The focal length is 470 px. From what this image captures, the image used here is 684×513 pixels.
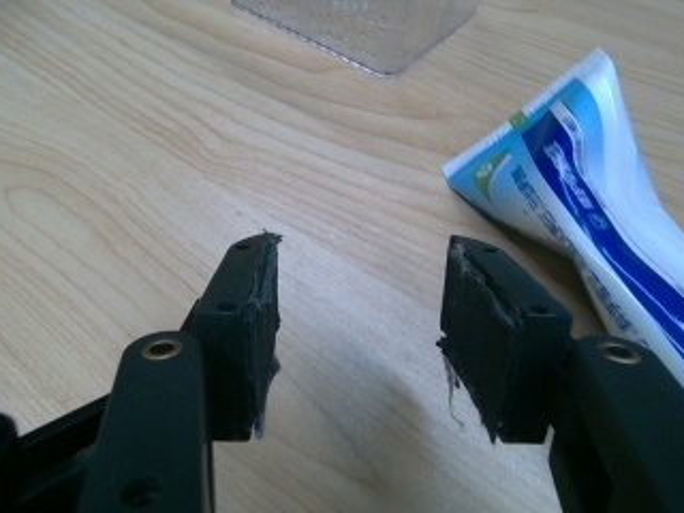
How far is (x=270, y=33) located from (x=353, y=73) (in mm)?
48

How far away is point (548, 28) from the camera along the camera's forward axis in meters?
0.23

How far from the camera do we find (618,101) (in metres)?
0.13

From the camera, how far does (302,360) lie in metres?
0.13

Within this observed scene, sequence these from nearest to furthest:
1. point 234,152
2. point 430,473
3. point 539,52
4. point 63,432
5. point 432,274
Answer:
point 63,432 → point 430,473 → point 432,274 → point 234,152 → point 539,52

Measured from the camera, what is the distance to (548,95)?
14.9cm

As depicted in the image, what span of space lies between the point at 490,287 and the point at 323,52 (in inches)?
6.28

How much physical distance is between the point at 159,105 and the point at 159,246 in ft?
0.23

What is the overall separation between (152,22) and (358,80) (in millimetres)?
105

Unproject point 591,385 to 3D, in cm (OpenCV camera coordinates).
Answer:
(3.4, 1.8, 6.5)

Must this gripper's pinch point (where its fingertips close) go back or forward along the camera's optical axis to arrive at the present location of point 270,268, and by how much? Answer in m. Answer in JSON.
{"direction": "back", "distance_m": 0.018}

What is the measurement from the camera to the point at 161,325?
13.0cm

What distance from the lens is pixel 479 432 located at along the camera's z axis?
11.9cm

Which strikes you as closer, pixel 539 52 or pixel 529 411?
pixel 529 411

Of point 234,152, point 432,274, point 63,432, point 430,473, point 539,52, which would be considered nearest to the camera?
point 63,432

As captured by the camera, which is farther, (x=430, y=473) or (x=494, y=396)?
(x=430, y=473)

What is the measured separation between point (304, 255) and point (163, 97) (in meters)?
0.10

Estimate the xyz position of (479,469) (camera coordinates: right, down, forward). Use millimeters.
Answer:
(34, 52, 114)

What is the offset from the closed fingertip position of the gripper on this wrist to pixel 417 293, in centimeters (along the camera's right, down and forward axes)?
(1.8, 0.3, 2.8)

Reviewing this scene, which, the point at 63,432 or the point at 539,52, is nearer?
the point at 63,432

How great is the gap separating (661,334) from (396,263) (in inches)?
2.74

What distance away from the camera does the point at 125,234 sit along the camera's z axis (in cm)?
14.7

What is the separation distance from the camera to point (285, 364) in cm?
12.6

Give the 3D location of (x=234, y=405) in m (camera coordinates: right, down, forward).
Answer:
(-0.018, 0.024, 0.075)

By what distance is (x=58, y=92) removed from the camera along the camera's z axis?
18.4 cm

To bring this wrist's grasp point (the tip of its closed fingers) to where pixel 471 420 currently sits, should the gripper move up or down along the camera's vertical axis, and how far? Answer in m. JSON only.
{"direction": "down", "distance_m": 0.034}

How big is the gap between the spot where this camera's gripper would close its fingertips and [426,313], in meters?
0.03
